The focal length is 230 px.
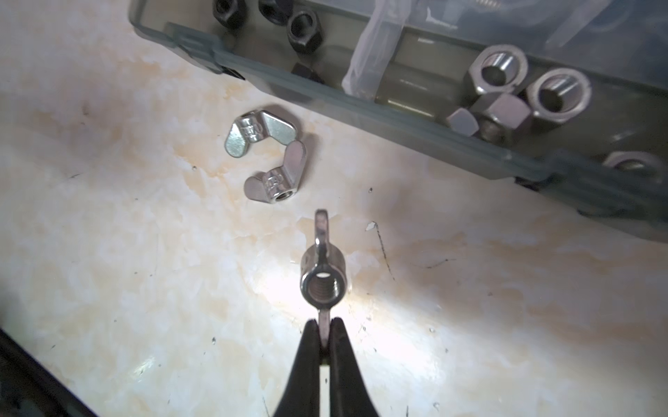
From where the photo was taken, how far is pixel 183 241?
18.7 cm

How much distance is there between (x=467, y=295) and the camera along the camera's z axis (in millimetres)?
131

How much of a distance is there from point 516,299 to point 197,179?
221mm

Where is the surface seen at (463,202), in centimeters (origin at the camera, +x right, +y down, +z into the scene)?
(7.7, 0.0, 13.2)

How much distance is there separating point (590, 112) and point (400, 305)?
0.437 ft

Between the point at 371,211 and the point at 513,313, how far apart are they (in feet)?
0.296

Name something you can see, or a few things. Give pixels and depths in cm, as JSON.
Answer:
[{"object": "silver wing nut", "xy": [321, 281], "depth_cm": 9.3}]

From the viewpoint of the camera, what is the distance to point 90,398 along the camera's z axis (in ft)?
0.703

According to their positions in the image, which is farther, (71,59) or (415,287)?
(71,59)

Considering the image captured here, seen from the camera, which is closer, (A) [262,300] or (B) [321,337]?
(B) [321,337]

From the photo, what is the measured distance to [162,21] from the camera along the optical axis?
0.496 feet

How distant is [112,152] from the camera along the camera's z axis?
0.212 metres

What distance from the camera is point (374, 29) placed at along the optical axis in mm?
95

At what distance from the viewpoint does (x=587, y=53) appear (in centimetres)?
10.6

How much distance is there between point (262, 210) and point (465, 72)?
0.477 ft

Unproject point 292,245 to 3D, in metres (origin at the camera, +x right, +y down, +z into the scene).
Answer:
(-0.024, 0.027, 0.161)

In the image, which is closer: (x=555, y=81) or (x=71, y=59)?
(x=555, y=81)

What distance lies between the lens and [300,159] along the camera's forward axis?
14.4 cm
